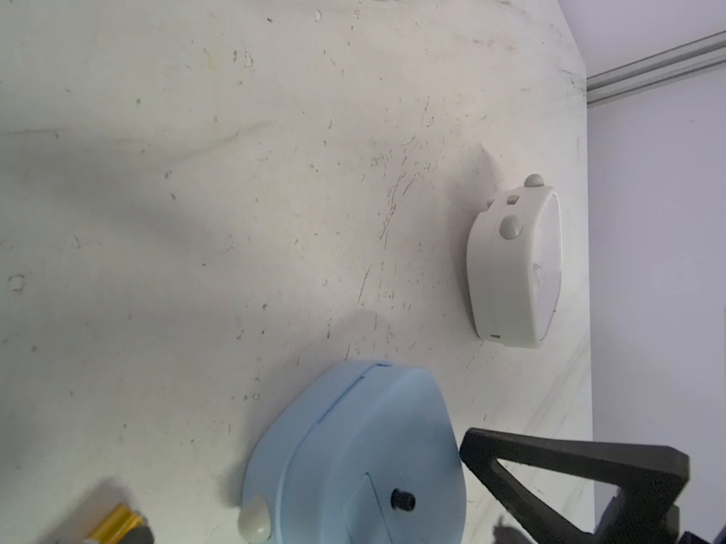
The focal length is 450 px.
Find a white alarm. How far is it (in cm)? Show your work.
Location: (514, 241)
Endpoints: (514, 189), (514, 346)
Apparent span = 346 - 189 = 157 px
True span ≈ 9.7 cm
Distance = focal length * true span / apparent span = 450 * 9.7 / 157 = 27.8 cm
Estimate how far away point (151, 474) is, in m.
0.135
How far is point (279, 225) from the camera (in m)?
0.179
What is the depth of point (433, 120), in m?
0.284
